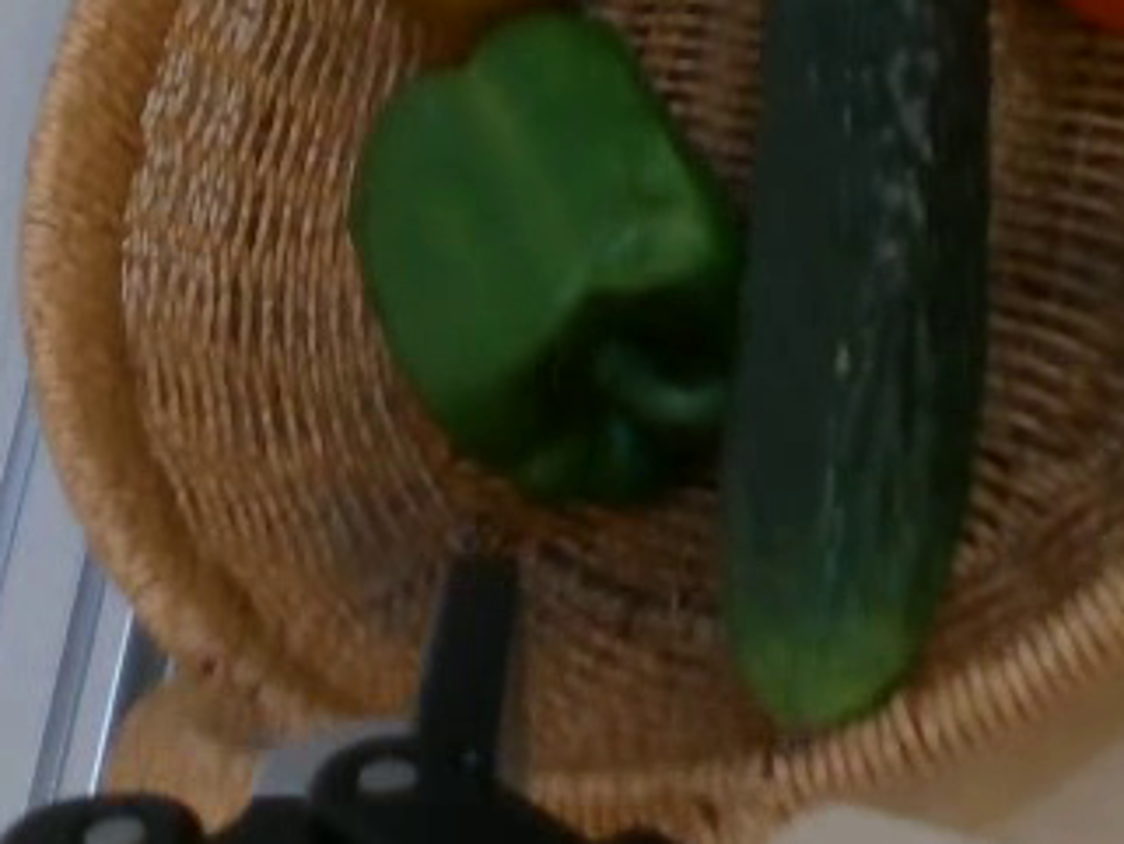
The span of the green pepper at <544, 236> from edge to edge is 6.5 cm.
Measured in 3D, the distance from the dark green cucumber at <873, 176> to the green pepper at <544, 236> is 6.1 cm.
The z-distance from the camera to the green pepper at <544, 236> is 36.5 cm.
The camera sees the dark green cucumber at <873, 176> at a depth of 33.6 cm.
